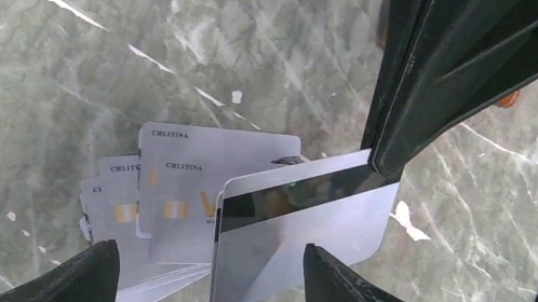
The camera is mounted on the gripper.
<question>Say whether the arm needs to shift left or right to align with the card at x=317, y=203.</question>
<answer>Right</answer>
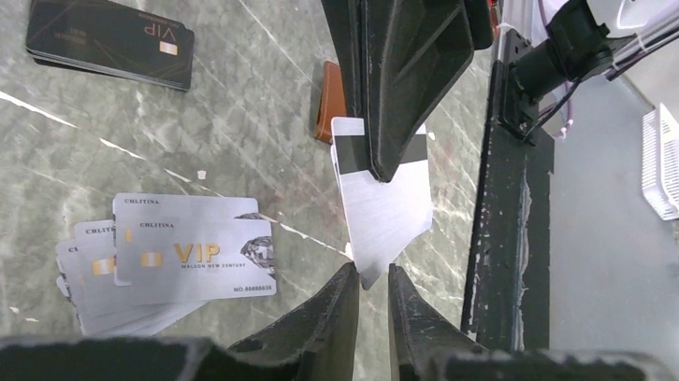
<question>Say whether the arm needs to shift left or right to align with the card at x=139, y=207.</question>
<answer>Left</answer>
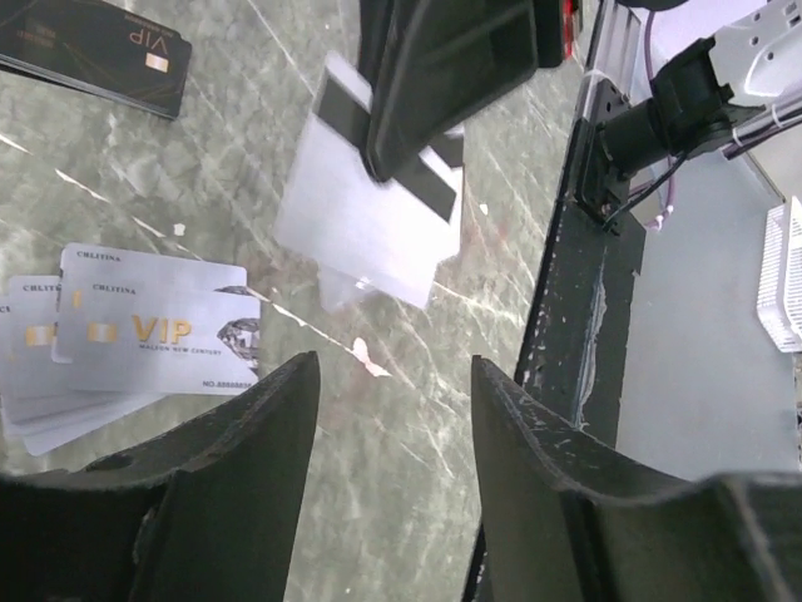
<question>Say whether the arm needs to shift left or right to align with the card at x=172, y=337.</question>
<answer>Left</answer>
